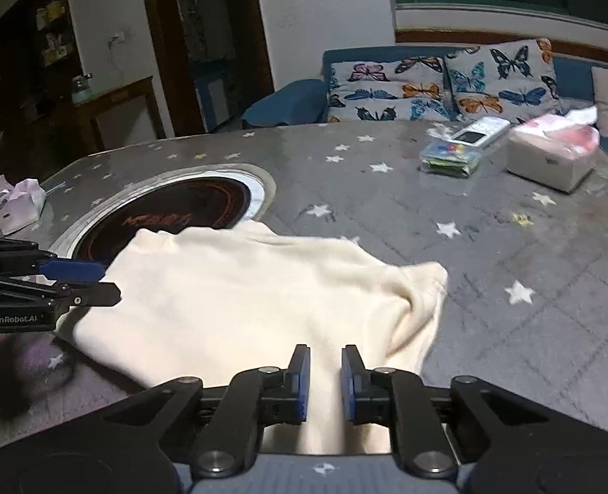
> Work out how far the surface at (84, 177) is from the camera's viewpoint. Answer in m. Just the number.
0.682
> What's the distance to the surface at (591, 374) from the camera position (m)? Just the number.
0.157
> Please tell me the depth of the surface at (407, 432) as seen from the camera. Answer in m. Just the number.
0.063
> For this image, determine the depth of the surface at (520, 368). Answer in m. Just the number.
0.176
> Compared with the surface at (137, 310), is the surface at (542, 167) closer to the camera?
no
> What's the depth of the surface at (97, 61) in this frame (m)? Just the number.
2.370
